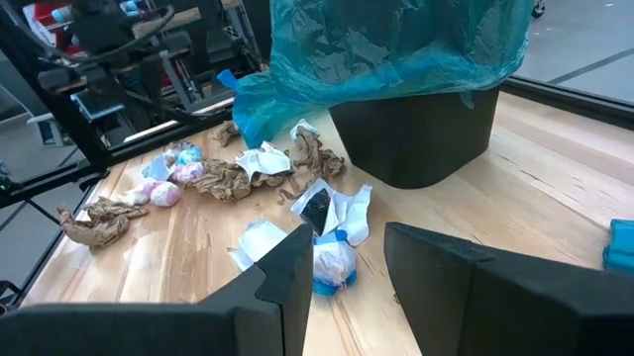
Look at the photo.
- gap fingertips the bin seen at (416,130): 225 mm
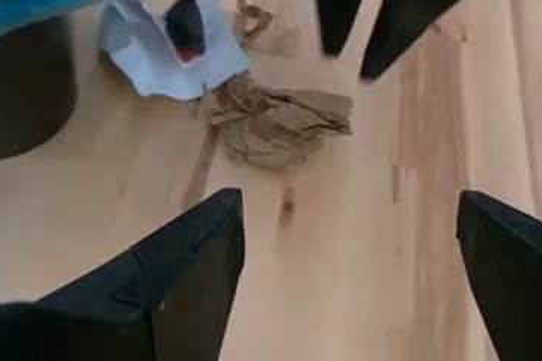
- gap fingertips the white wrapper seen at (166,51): 242 mm
